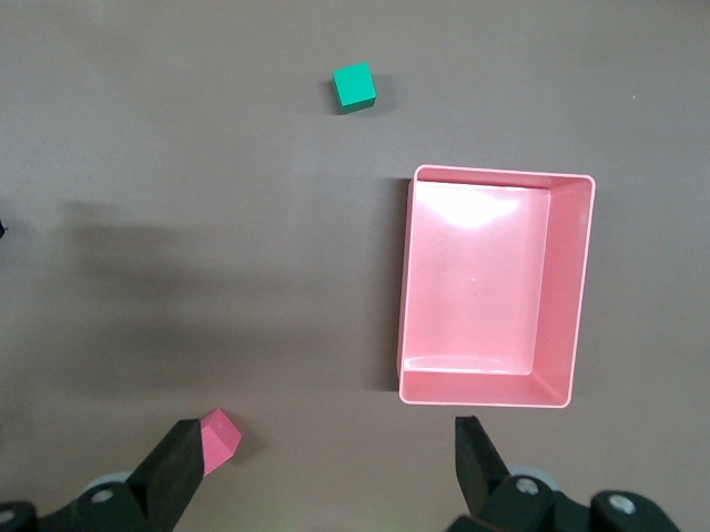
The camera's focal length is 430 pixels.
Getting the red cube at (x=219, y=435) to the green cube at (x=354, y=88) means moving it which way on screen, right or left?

right

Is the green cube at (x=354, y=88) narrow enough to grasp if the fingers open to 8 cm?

yes

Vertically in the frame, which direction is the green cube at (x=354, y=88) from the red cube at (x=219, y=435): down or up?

up

